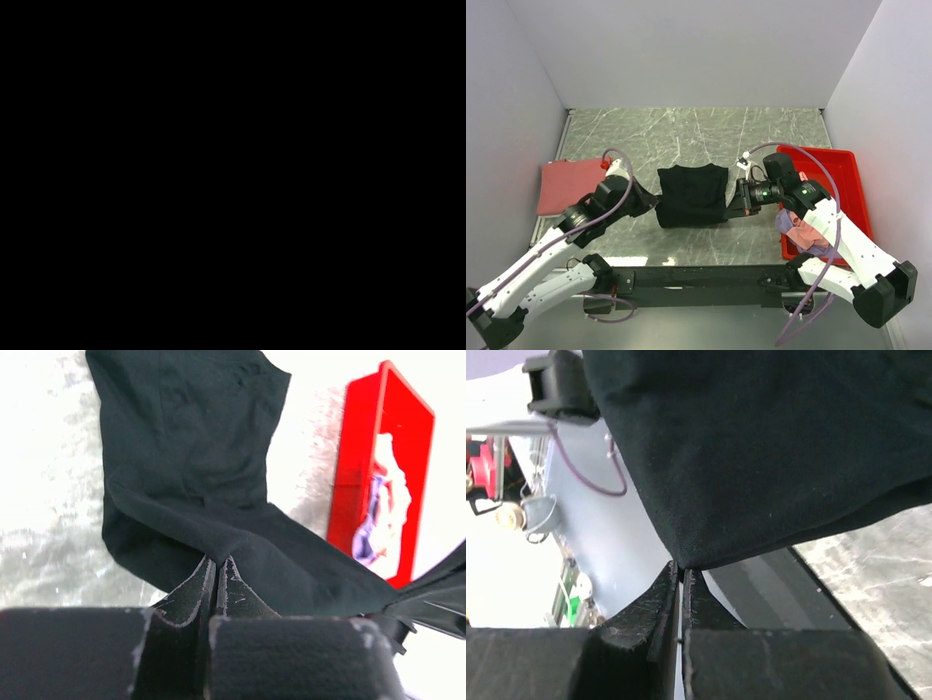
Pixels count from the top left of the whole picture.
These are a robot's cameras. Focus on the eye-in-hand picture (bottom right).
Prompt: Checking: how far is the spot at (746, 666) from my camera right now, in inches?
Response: Roughly 1.2 in.

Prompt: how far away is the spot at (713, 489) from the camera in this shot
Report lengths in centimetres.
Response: 16.0 cm, roughly.

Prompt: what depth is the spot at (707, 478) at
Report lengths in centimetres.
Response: Around 16.3 cm.

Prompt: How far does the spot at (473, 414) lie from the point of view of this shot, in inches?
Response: Looks like 17.1 in.

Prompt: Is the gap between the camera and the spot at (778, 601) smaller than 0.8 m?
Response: Yep

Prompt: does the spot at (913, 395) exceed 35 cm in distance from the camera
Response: Nope

